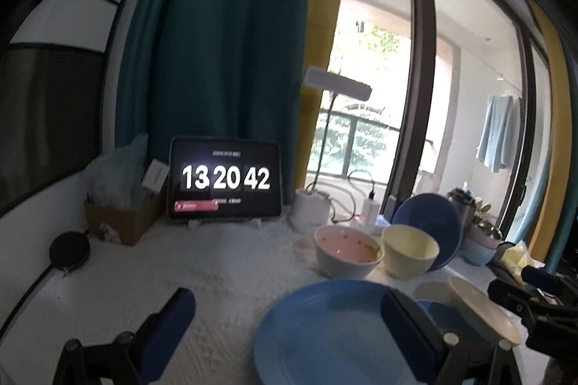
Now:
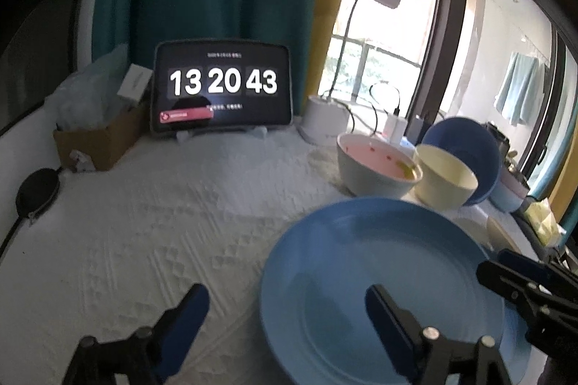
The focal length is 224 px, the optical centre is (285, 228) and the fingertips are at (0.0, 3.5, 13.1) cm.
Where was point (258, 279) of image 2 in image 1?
[252, 339]
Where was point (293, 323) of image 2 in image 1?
[275, 365]
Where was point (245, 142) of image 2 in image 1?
[244, 232]
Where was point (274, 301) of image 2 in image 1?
[263, 351]
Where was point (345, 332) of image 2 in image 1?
[311, 371]
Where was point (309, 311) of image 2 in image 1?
[286, 358]
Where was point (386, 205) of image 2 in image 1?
[352, 285]
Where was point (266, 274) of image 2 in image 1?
[258, 335]
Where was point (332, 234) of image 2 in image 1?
[310, 306]
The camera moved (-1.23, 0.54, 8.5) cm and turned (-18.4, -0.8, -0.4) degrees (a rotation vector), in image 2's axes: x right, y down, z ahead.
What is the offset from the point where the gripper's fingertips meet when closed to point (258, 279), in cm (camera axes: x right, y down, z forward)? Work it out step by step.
Match in image 1: (252, 339)
Lens distortion: too large to triangulate
Estimated depth ≈ 17.0 cm
Right of the camera = (x − centre x) × depth ÷ focal length = (258 − 285) × 17.0 ÷ 224 = -2.0 cm
Down from the camera = (y − centre y) × depth ÷ focal length = (279 − 228) × 17.0 ÷ 224 = 3.9 cm
Offset = (right, down, depth) − fingertips = (-2.0, 3.9, 17.0) − (0.0, 3.5, 13.1) = (-2.0, 0.4, 3.9) cm
Between the fingers? no
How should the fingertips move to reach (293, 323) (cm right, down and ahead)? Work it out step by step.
Match in image 1: (275, 365)
Lens distortion: too large to triangulate
Estimated depth ≈ 13.5 cm
Right of the camera ≈ 0.5 cm
Down from the camera ≈ 6.2 cm
Offset = (right, down, depth) − fingertips = (0.5, 6.2, 13.5) − (0.0, 3.5, 13.1) = (0.5, 2.7, 0.4) cm
Between the fingers? no
